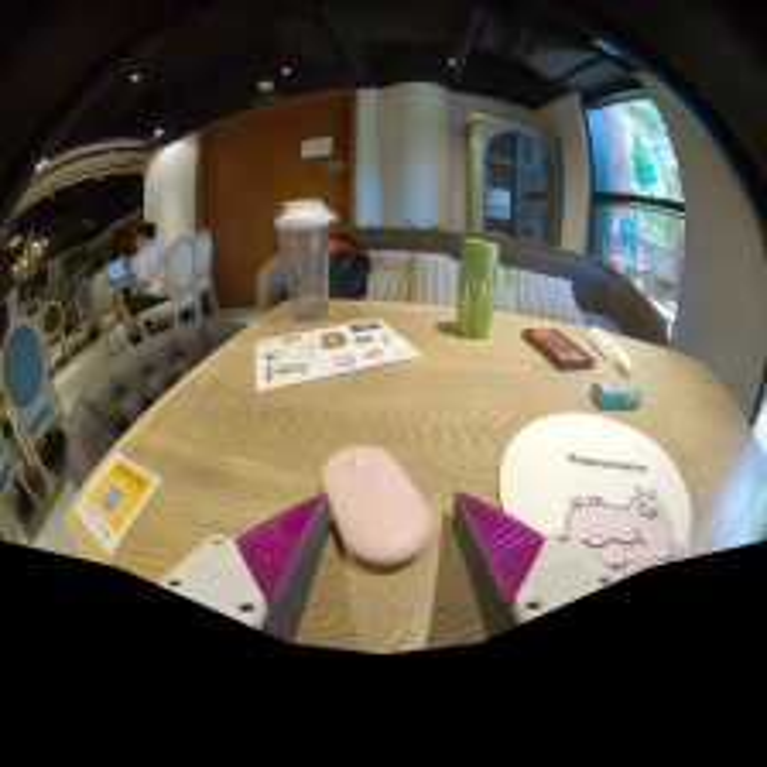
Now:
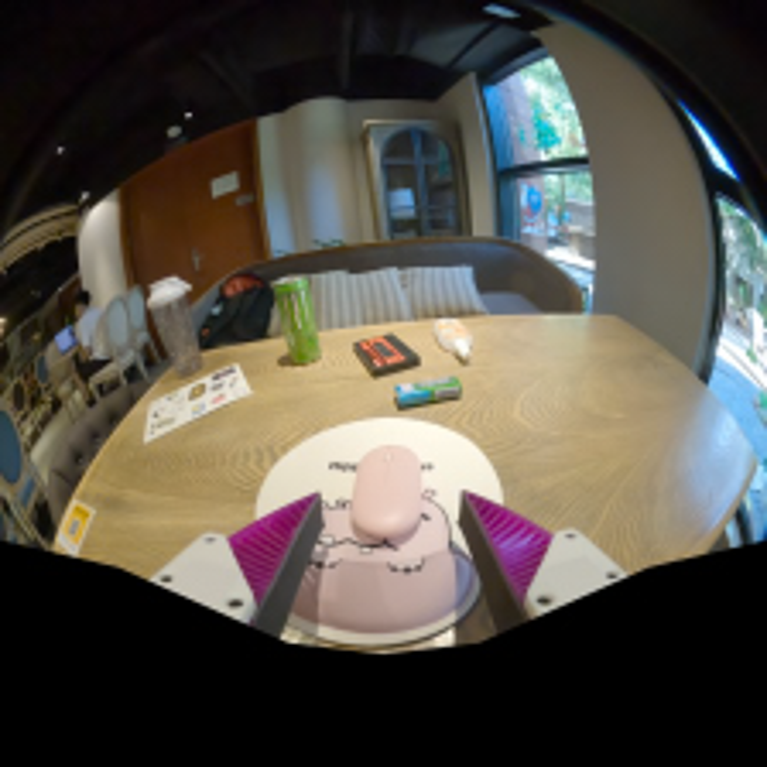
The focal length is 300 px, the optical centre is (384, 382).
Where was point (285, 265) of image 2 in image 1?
[384, 237]
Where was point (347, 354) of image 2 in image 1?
[516, 339]
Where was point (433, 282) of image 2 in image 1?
[536, 287]
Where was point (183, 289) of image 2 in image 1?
[327, 217]
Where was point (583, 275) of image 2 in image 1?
[667, 315]
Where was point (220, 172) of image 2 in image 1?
[313, 135]
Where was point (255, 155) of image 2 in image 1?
[353, 125]
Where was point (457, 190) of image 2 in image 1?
[552, 202]
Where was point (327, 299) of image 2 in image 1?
[433, 279]
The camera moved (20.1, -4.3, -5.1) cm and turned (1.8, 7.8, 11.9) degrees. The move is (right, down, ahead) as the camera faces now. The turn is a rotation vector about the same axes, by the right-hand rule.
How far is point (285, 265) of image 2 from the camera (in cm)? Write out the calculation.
Match in image 1: (384, 237)
Lens distortion: too large to triangulate
Estimated depth ≈ 149.6 cm
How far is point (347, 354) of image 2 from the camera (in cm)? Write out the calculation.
Match in image 1: (516, 339)
Lens distortion: too large to triangulate
Estimated depth ≈ 53.5 cm
